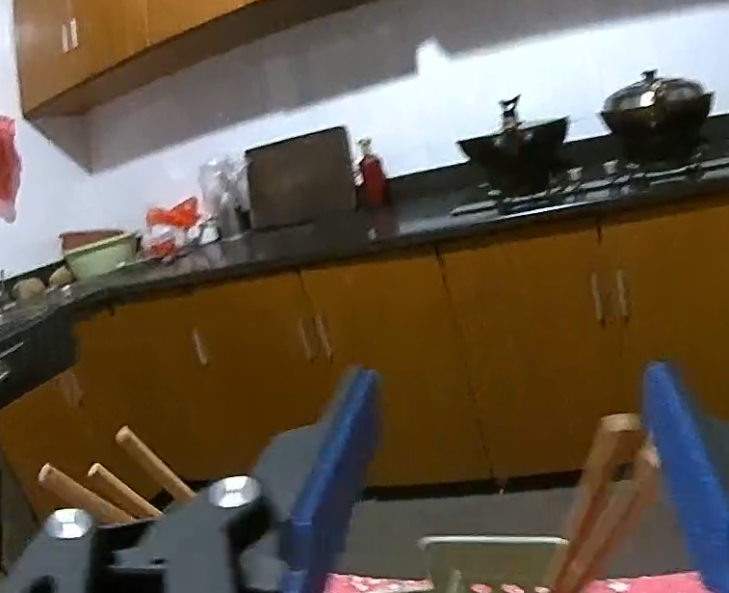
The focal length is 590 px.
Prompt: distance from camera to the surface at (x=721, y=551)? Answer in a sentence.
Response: Its depth is about 0.07 m.

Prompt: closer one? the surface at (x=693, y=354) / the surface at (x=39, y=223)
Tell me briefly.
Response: Going with the surface at (x=693, y=354).

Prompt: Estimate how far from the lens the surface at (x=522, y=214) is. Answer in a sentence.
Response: The depth is 1.31 m.

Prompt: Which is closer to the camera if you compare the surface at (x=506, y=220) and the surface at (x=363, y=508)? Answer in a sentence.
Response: The surface at (x=506, y=220) is the nearer one.

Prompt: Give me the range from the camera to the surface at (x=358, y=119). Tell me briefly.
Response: 1.98 m or so.

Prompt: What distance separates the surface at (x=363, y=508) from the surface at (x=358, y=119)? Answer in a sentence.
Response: That's roughly 1.26 m.

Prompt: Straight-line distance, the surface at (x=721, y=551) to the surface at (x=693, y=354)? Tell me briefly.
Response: Somewhere around 1.39 m.

